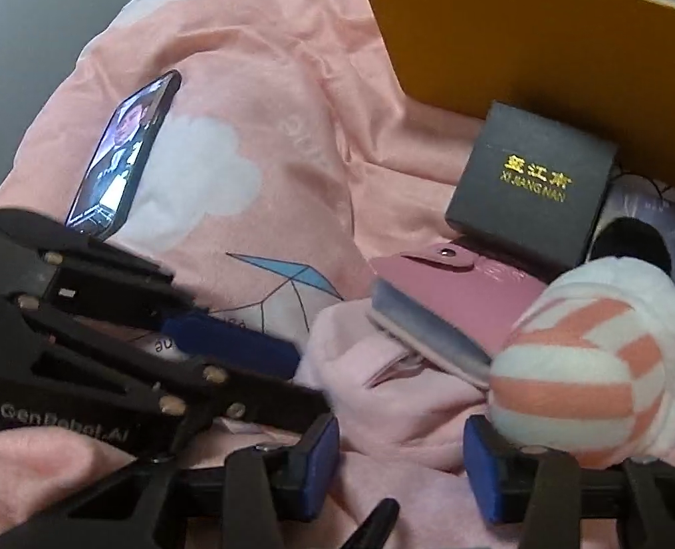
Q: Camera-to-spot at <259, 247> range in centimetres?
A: 25.2
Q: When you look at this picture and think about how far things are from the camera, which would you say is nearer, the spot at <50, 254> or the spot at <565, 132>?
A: spot at <50, 254>
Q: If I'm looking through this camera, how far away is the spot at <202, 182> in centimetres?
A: 26.7
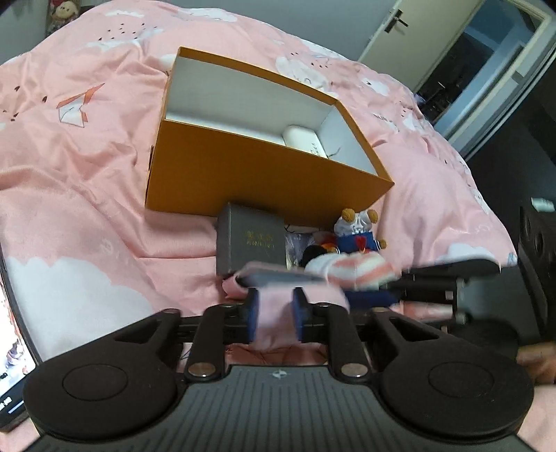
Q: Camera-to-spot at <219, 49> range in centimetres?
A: 45.7
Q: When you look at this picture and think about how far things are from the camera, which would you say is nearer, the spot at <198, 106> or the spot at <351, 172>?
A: spot at <351, 172>
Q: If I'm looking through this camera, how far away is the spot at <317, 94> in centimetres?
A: 41.6
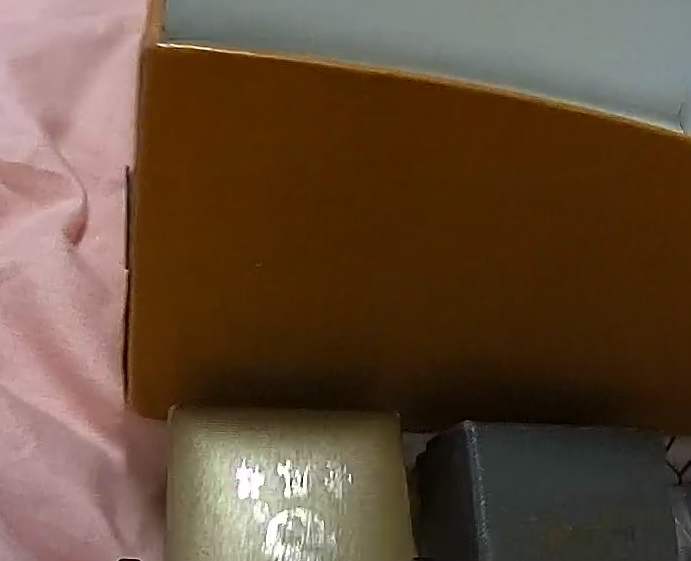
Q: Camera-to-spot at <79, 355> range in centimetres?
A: 21.3
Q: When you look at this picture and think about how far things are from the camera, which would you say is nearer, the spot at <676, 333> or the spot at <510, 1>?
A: spot at <676, 333>
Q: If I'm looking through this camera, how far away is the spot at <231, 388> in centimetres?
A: 19.6
